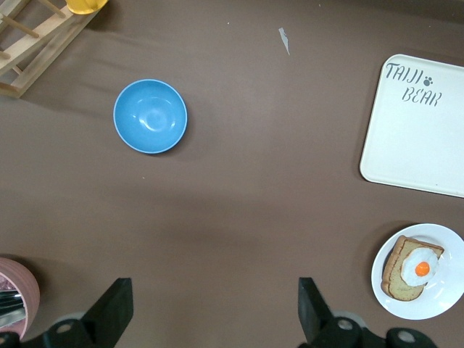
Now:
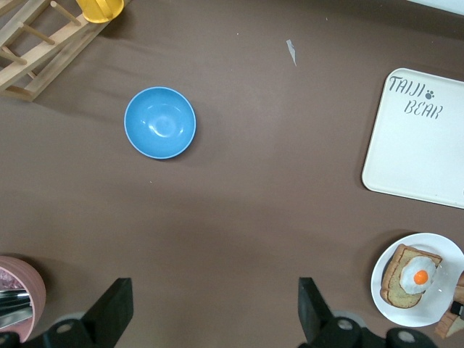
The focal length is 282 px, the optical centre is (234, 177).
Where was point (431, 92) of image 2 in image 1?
[430, 78]
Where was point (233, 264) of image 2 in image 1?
[230, 260]
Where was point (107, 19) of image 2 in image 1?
[92, 9]
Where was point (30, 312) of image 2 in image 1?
[23, 313]
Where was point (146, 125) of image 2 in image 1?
[137, 119]
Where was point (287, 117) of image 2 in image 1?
[281, 107]
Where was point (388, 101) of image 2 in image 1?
[386, 89]
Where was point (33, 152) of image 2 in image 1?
[22, 150]
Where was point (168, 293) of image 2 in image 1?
[165, 291]
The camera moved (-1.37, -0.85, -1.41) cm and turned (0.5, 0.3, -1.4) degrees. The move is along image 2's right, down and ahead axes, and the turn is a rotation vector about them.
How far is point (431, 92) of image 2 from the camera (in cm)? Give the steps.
Same point in image 1: (430, 78)
Lens distortion: small
Without the rotation = (430, 78) rotated by (-0.5, -0.3, 1.4) degrees = (430, 86)
Shift in y = 86 − 92 = -6 px, too small to triangulate
Depth by eye ≈ 59.1 cm
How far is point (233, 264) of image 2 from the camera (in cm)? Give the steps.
Same point in image 1: (230, 260)
Lens distortion: small
Without the rotation = (230, 260) rotated by (-0.5, -0.3, 1.4) degrees = (226, 263)
Shift in x = 226 − 233 = -7 px, too small to triangulate
Depth by eye ≈ 62.1 cm
